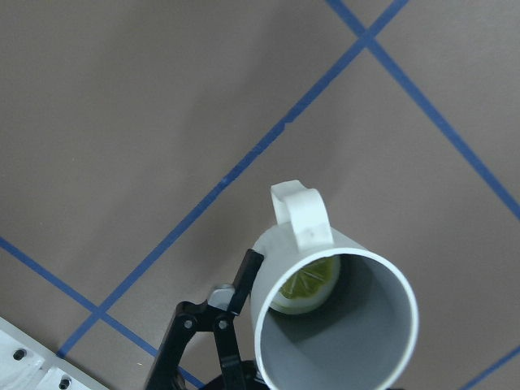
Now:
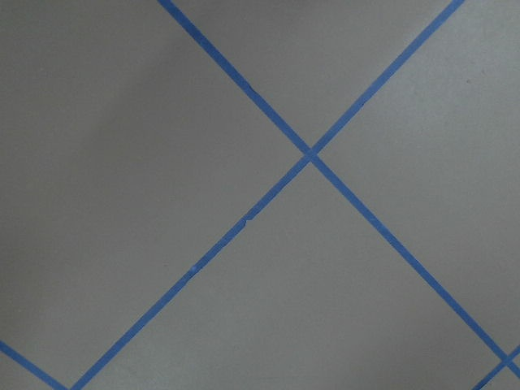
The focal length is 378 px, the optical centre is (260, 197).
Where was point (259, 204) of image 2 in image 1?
[301, 103]
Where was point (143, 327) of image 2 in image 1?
[171, 243]
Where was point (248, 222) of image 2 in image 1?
[287, 125]
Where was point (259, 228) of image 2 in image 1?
[300, 133]
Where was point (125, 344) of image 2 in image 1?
[153, 261]
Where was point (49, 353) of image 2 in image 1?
[74, 269]
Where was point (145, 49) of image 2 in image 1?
out of view
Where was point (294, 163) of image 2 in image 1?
[344, 51]
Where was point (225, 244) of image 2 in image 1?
[260, 151]
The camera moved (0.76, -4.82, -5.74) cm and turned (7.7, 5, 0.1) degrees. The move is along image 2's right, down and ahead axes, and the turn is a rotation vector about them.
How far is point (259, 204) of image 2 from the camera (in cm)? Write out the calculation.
Match in image 1: (301, 103)
Lens distortion: small
With the camera's turn undone = (301, 103) rotated by (-7.7, -5, -0.1) degrees = (267, 156)
Disparity in y = 156 − 204 = -48 px
Pixels from centre = 156 − 197 = -41 px
Depth = (focal length × move down − pixels from centre × move ahead) ÷ disparity = (378 × (-4.82) − (-41) × (-5.74)) ÷ (-48) = (-1821.96 − 235.34) ÷ (-48) = -2057.3 ÷ (-48) = 42.9 cm
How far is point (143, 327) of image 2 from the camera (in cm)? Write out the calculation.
Match in image 1: (171, 243)
Lens distortion: small
With the camera's turn undone = (171, 243) rotated by (-7.7, -5, -0.1) degrees = (133, 298)
Disparity in y = 298 − 327 = -29 px
Pixels from centre = 298 − 197 = 101 px
Depth = (focal length × move down − pixels from centre × move ahead) ÷ disparity = (378 × (-4.82) − 101 × (-5.74)) ÷ (-29) = (-1821.96 − (-579.74)) ÷ (-29) = -1242.22 ÷ (-29) = 42.8 cm
